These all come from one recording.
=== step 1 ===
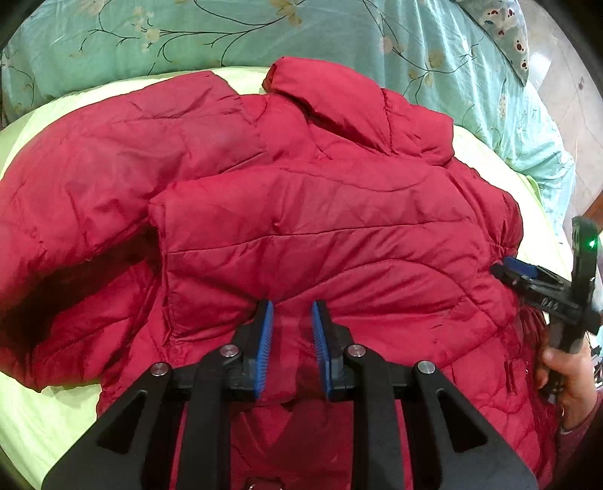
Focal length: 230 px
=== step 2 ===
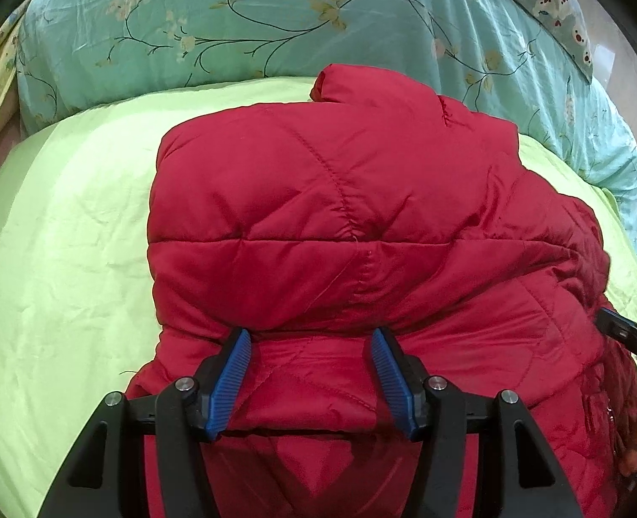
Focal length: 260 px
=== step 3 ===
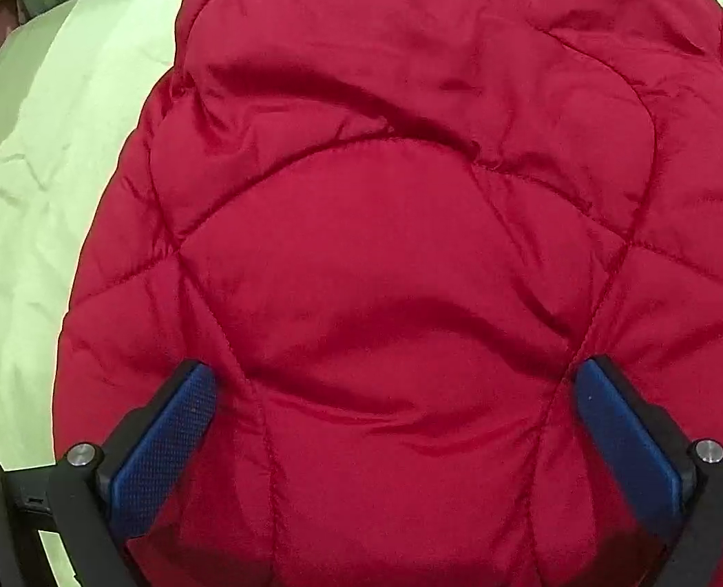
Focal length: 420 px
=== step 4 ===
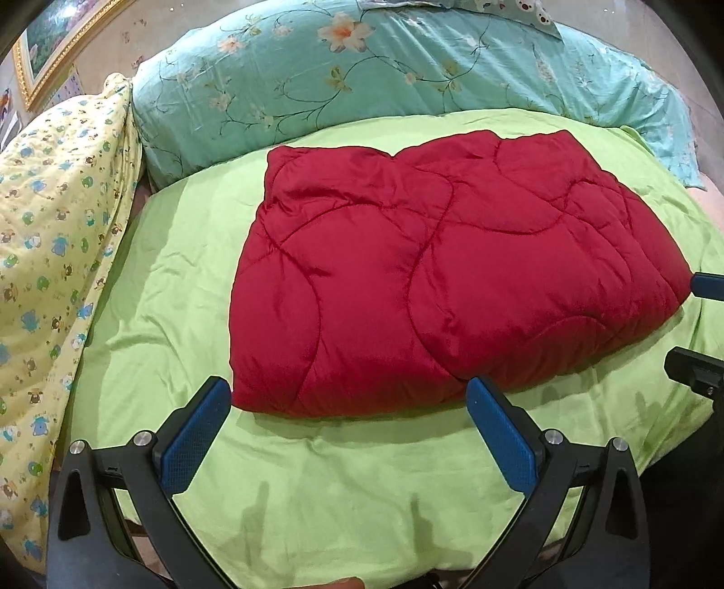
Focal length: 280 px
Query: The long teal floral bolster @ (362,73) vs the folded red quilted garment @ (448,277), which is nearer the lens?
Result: the folded red quilted garment
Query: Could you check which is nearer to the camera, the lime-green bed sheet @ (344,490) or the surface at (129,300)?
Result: the lime-green bed sheet @ (344,490)
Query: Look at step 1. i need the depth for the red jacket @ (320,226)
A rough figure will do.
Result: 108 millimeters
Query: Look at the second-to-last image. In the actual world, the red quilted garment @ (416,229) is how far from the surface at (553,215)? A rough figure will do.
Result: 37 millimeters
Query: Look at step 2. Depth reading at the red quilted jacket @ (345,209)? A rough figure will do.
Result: 99 millimeters
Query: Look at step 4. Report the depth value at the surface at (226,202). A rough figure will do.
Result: 458 millimeters
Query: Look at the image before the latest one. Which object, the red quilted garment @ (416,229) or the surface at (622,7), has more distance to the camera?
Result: the surface at (622,7)
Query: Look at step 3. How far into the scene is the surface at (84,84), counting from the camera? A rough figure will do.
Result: 284 millimeters
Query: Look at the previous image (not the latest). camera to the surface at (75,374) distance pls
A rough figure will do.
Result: 108 millimeters
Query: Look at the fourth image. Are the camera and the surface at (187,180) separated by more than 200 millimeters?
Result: yes
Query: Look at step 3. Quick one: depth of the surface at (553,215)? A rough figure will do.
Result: 103 millimeters
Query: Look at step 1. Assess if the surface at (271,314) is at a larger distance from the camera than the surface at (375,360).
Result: yes
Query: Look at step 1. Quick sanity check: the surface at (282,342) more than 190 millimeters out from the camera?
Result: no
